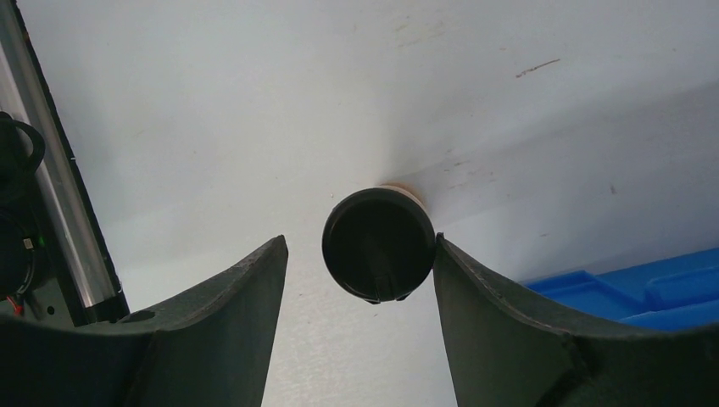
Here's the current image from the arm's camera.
[request] How wide is the short dark bottle from the gripper's point of view?
[reply] 0.040 metres.
[request] What's the depth to the table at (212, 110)?
[reply] 0.244 metres.
[request] Please tell me the depth of the short dark bottle as seen from the camera.
[reply] 0.129 metres.
